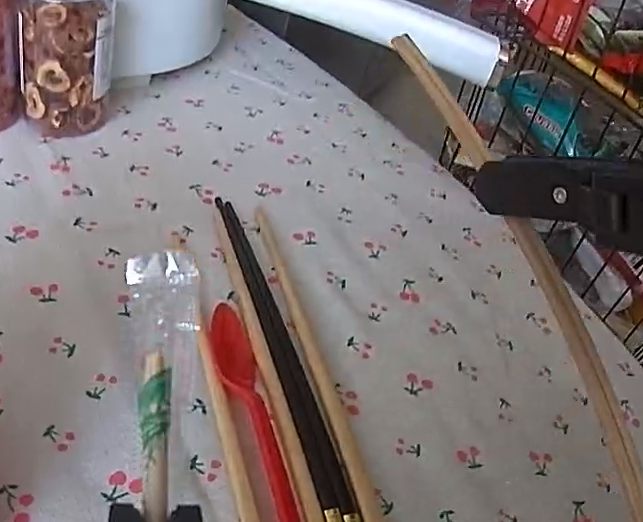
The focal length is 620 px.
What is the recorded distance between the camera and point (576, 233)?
21.21 inches

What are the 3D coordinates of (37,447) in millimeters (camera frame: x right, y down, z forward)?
(-108, 71, 210)

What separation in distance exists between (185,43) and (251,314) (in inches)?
9.52

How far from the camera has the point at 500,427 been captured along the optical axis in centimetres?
28.8

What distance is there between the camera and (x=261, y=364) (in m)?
0.268

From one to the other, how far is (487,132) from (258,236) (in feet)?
1.217

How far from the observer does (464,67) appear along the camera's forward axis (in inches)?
16.37

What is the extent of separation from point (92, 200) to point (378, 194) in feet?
0.605

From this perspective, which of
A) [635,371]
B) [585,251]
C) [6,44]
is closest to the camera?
[6,44]

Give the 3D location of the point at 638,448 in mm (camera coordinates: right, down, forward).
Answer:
(184, 92, 302)

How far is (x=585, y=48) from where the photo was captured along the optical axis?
18.30 inches

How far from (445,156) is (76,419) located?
19.07 inches

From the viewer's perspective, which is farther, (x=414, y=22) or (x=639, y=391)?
(x=414, y=22)

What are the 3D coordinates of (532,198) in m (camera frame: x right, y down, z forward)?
(0.067, -0.021, 0.187)

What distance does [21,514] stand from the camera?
0.188 meters

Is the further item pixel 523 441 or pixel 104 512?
pixel 523 441

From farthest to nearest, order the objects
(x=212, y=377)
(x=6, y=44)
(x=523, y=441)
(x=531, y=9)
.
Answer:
1. (x=531, y=9)
2. (x=6, y=44)
3. (x=523, y=441)
4. (x=212, y=377)

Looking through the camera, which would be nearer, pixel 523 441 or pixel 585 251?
pixel 523 441

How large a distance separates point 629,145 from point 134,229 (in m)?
0.406

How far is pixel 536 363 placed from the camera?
33.0cm

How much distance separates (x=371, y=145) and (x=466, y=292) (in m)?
0.148

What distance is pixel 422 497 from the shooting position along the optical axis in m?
0.246

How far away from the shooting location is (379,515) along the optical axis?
0.748ft
